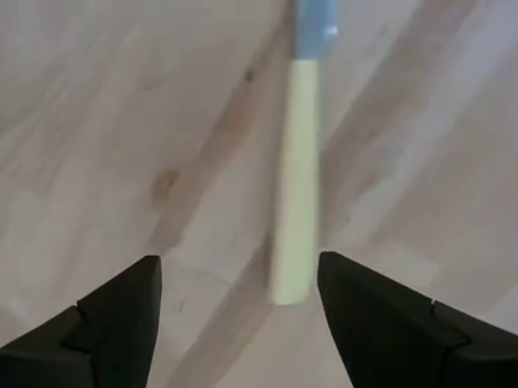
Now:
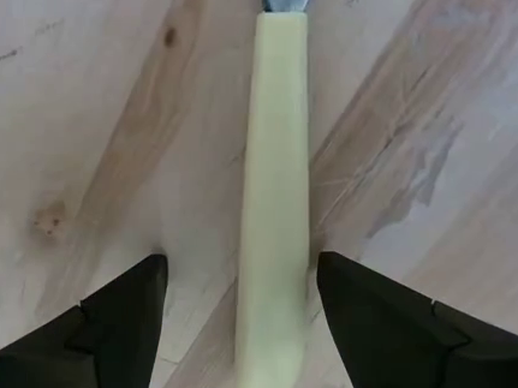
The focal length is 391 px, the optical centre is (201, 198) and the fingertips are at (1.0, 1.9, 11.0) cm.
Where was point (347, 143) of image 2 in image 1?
[343, 139]
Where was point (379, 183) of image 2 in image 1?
[361, 164]
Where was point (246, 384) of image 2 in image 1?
[276, 293]
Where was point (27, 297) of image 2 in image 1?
[143, 232]
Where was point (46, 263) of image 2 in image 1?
[160, 211]
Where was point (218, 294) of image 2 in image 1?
[260, 238]
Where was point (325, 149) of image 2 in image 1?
[329, 142]
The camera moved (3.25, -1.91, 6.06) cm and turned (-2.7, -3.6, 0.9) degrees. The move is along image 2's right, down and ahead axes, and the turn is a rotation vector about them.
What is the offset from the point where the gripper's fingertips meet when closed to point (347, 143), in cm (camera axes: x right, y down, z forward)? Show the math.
In image 1: (343, 139)
Lens distortion: small
With the camera's turn undone = (343, 139) rotated by (2.7, 3.6, -0.9) degrees = (372, 116)
Shift in y = 116 − 143 = -27 px
Pixels from centre = 116 − 198 = -82 px
Depth = (focal length × move down − pixels from centre × move ahead) ÷ shift = (391 × (-1.91) − (-82) × 6.06) ÷ (-27) = (-746.81 − (-496.92)) ÷ (-27) = -249.89 ÷ (-27) = 9.3 cm
Right of the camera = (x − centre x) × depth ÷ focal length = (347 − 201) × 9.3 ÷ 391 = 3.5 cm
Down from the camera = (y − centre y) × depth ÷ focal length = (143 − 198) × 9.3 ÷ 391 = -1.3 cm
Offset = (right, down, depth) − fingertips = (3.5, -1.3, 9.3) − (1.0, 1.9, 11.0) = (2.5, -3.2, -1.7) cm
Between the fingers? no
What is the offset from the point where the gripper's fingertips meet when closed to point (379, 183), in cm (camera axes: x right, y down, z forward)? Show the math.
In image 1: (361, 164)
Lens distortion: small
With the camera's turn undone = (361, 164) rotated by (2.7, 3.6, -0.9) degrees = (391, 141)
Shift in y = 141 − 183 = -42 px
Pixels from centre = 141 − 198 = -57 px
Depth = (focal length × move down − pixels from centre × move ahead) ÷ shift = (391 × (-1.91) − (-57) × 6.06) ÷ (-42) = (-746.81 − (-345.42)) ÷ (-42) = -401.39 ÷ (-42) = 9.6 cm
Right of the camera = (x − centre x) × depth ÷ focal length = (379 − 201) × 9.6 ÷ 391 = 4.4 cm
Down from the camera = (y − centre y) × depth ÷ focal length = (183 − 198) × 9.6 ÷ 391 = -0.4 cm
Offset = (right, down, depth) − fingertips = (4.4, -0.4, 9.6) − (1.0, 1.9, 11.0) = (3.4, -2.3, -1.4) cm
Between the fingers? no
